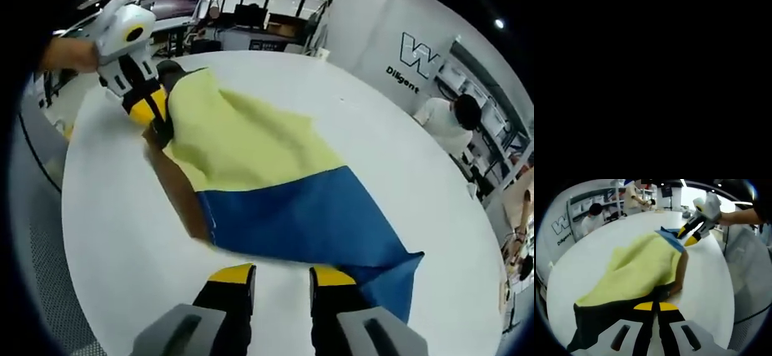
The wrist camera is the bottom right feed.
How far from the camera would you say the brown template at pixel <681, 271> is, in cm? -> 17.4 centimetres
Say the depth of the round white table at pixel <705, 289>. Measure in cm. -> 14.0 centimetres
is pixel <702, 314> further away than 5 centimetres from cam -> yes
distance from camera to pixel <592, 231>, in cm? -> 61.0 centimetres
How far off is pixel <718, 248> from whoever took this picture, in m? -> 0.267 metres
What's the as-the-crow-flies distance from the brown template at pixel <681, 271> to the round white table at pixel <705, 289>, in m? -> 0.072 metres
